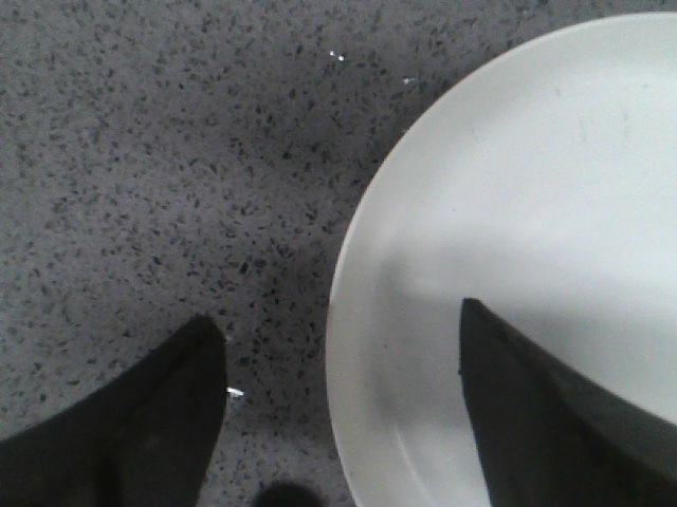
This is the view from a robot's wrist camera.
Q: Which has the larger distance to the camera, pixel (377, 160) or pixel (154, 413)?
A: In terms of distance to the camera, between pixel (377, 160) and pixel (154, 413) the larger belongs to pixel (377, 160).
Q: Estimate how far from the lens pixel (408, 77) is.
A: The estimated depth of pixel (408, 77) from the camera is 16.3 cm.
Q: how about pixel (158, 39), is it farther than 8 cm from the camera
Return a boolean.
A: true
